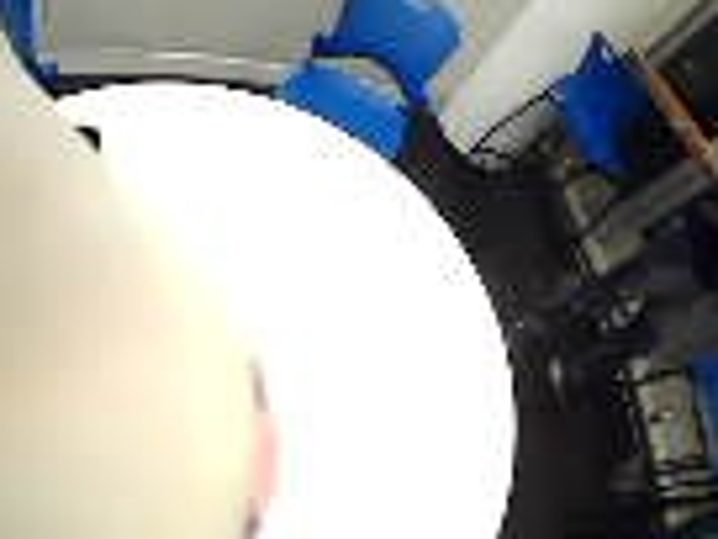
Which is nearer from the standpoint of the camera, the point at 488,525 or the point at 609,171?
the point at 488,525

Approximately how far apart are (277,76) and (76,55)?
1027mm

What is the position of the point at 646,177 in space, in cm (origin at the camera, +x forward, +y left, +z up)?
(218.1, -186.6, 64.6)

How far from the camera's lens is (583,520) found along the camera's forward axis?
4.343ft

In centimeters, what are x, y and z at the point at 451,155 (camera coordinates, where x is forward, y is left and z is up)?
(239.0, -57.3, 71.5)

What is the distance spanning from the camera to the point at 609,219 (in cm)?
242.6

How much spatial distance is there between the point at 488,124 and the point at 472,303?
1.69 meters

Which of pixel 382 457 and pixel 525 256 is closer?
pixel 382 457

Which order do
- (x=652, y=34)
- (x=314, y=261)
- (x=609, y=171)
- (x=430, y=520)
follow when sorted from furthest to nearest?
(x=652, y=34)
(x=609, y=171)
(x=314, y=261)
(x=430, y=520)

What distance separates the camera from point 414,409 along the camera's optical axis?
0.59 m

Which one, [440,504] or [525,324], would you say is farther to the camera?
[525,324]

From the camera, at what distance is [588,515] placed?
1322mm

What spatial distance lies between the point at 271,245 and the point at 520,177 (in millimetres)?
2476

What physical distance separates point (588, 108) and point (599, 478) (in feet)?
5.61

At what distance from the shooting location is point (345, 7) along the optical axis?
1.27 m

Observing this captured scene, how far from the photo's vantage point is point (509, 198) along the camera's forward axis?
244.8 centimetres

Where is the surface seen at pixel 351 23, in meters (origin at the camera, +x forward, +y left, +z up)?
(1.304, 0.027, 0.892)

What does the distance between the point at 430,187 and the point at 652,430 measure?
2.02 meters

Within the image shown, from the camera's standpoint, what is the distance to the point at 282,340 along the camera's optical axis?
0.56 metres

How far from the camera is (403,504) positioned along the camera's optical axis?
50.3 cm

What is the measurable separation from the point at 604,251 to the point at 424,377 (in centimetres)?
242.2

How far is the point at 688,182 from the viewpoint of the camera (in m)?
1.93

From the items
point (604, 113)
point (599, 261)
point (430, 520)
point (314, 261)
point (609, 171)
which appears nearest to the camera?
point (430, 520)
